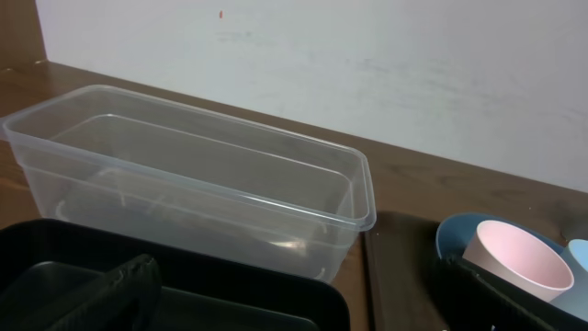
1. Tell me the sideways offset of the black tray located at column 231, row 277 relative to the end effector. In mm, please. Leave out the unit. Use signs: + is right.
-53
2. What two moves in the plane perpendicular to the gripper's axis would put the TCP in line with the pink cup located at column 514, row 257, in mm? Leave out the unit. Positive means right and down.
(205, 127)
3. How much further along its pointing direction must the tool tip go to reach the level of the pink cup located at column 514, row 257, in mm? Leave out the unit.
140
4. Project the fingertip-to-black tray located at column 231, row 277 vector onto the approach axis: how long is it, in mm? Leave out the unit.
108
